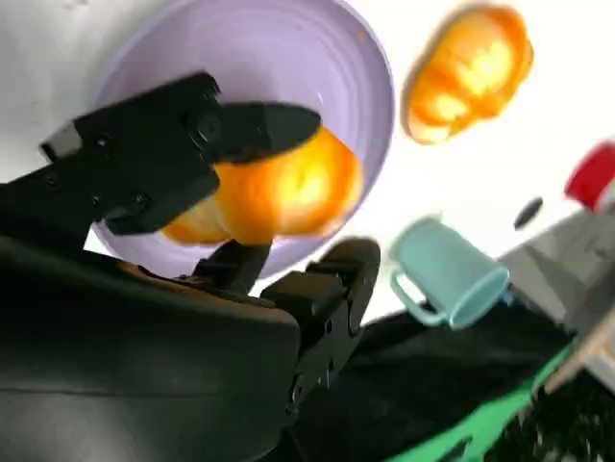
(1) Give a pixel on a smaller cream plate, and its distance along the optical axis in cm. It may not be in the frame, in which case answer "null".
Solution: null
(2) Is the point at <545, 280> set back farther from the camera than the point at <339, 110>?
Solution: yes
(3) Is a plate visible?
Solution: yes
